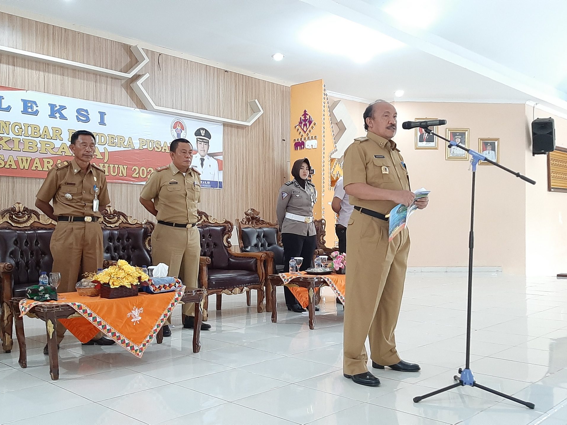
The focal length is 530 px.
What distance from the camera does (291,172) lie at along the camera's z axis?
6.82 metres

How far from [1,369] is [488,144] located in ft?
29.6

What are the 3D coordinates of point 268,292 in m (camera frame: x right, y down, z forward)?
(-0.16, 0.82, 5.46)

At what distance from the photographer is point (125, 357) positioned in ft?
12.0

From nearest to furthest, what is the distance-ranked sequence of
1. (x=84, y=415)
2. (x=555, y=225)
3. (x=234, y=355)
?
(x=84, y=415) → (x=234, y=355) → (x=555, y=225)

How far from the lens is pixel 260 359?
11.8 feet

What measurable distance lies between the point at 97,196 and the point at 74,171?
29 cm

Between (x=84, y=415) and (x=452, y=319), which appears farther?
(x=452, y=319)

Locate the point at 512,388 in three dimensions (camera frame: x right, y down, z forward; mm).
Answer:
(1250, 966, 3015)

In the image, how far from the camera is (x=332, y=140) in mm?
7993

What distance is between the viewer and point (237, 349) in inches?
154

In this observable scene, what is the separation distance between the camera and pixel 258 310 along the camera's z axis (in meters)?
5.58

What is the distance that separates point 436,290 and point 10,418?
612 centimetres

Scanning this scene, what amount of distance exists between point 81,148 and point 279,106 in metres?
4.51

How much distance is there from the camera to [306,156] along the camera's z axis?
25.5 ft

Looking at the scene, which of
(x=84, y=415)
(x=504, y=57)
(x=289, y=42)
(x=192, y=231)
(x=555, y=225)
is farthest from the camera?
(x=555, y=225)

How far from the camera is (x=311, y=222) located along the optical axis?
5687mm

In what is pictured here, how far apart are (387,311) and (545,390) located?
895mm

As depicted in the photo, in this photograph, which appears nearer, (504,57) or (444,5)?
(444,5)

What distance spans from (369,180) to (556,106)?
9.10 metres

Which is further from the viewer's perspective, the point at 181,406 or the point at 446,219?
the point at 446,219

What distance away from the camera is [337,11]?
580cm

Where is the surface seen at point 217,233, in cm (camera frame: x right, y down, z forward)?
(-73, 23, 590)
